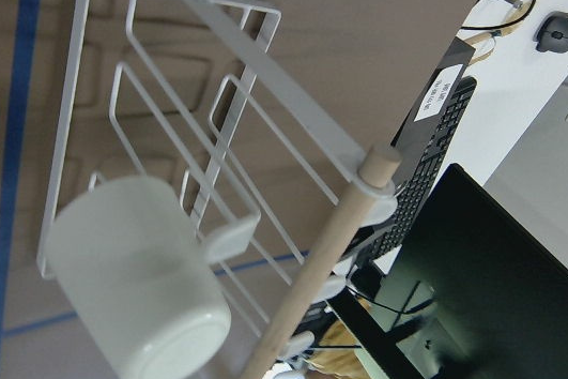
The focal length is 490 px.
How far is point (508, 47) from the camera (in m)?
0.813
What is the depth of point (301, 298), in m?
0.240
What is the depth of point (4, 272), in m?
0.367
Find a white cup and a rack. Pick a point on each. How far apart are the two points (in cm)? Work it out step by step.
White cup: pixel (132, 285), depth ≈ 22.0 cm
Rack: pixel (293, 111), depth ≈ 22.6 cm
Gap across the image ≈ 10.6 cm
Depth gap = 22.6 − 22.0 = 0.6 cm
Distance = √(gap across the image² + depth gap²) = √(10.6² + 0.6²) = 10.6 cm
